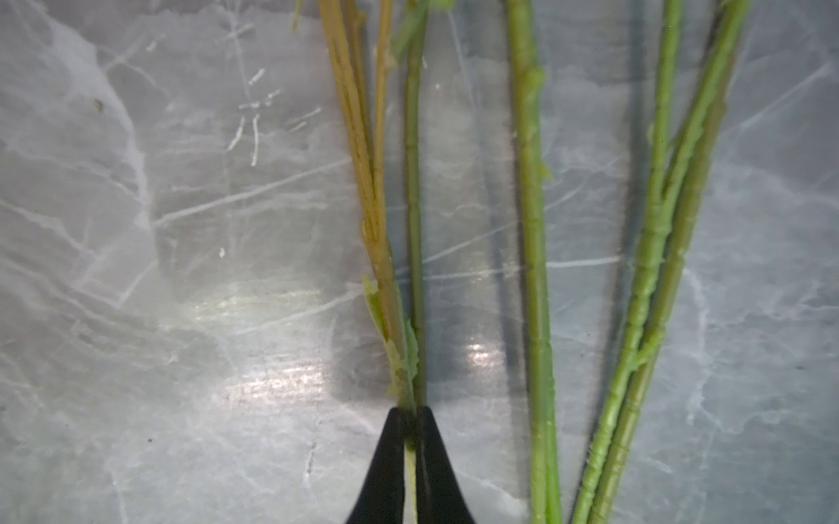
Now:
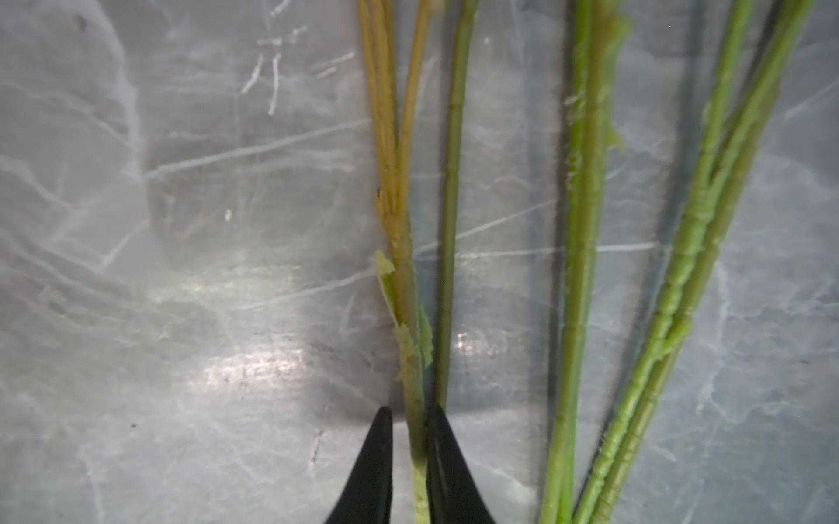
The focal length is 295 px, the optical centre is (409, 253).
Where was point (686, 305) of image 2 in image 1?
[657, 315]
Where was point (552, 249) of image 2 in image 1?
[518, 267]
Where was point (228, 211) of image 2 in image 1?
[222, 249]
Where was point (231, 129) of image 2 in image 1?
[221, 180]
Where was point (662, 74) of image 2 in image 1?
[607, 100]
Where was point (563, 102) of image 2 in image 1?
[512, 134]
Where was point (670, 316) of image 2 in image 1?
[640, 327]
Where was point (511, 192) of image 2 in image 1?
[473, 217]
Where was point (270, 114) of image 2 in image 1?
[253, 165]
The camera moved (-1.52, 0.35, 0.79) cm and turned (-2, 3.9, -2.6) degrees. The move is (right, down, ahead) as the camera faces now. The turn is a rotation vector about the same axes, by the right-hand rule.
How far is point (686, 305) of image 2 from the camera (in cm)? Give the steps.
Match in image 1: (657, 315)
Lens distortion: small
Corrected for the turn = (657, 315) rotated by (2, -3.9, 2.6) degrees = (620, 311)
Disparity in x = 620 - 686 = -66 px
Pixels from centre = 620 - 409 = 211 px
Depth = (focal length * move right - pixels from centre * move ahead) / disparity = (295 * (-1.52) - 211 * 0.79) / (-66) = (-448.4 - 166.69) / (-66) = -615.09 / (-66) = 9.3 cm
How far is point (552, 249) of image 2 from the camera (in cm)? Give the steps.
Match in image 1: (518, 267)
Lens distortion: small
Corrected for the turn = (518, 267) rotated by (2, -3.9, 2.6) degrees = (495, 261)
Disparity in x = 495 - 552 = -57 px
Pixels from centre = 495 - 409 = 86 px
Depth = (focal length * move right - pixels from centre * move ahead) / disparity = (295 * (-1.52) - 86 * 0.79) / (-57) = (-448.4 - 67.94) / (-57) = -516.34 / (-57) = 9.1 cm
